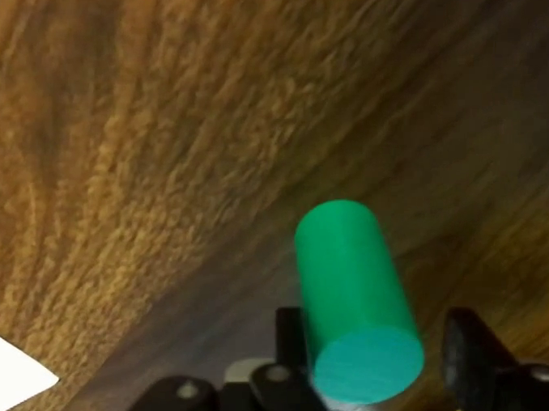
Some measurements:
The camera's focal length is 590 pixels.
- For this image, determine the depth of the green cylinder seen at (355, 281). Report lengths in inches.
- Approximately 6.0in.
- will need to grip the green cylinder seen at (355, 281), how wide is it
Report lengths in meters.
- roughly 0.026m
